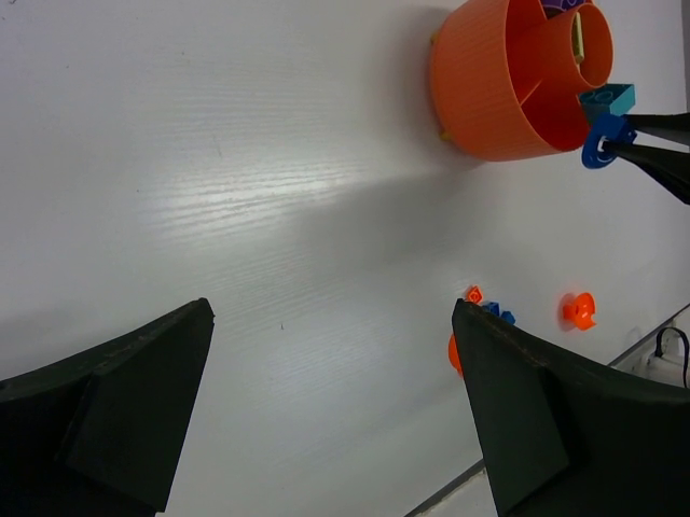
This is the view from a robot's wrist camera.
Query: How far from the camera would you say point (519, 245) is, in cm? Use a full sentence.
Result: The distance between the lens and point (519, 245) is 46.4 cm.
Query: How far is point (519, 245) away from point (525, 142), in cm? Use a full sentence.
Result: Point (519, 245) and point (525, 142) sit about 15.8 cm from each other.
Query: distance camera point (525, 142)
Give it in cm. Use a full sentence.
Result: The z-distance from the camera to point (525, 142) is 33.4 cm.
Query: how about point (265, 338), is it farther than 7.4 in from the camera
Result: Yes
